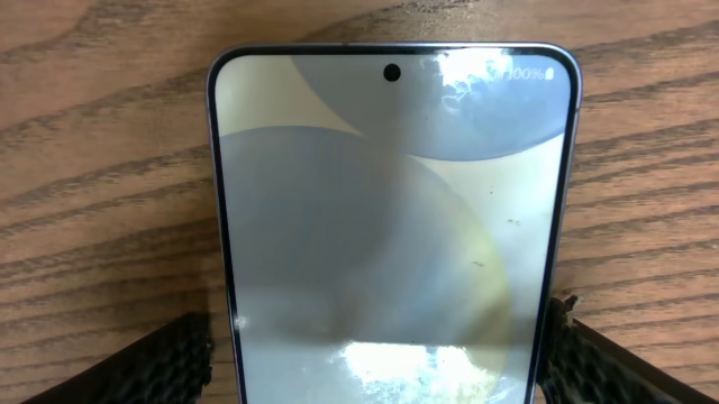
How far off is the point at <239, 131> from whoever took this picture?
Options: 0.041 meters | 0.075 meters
0.075 meters
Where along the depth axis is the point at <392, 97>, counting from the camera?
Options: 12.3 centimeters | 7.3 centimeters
7.3 centimeters
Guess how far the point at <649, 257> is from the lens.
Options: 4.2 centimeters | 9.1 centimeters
9.1 centimeters
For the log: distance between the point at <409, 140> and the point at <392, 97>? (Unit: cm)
0.9 centimeters
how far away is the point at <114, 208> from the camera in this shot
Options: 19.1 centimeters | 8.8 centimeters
8.8 centimeters
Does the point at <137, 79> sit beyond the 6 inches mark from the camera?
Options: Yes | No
No
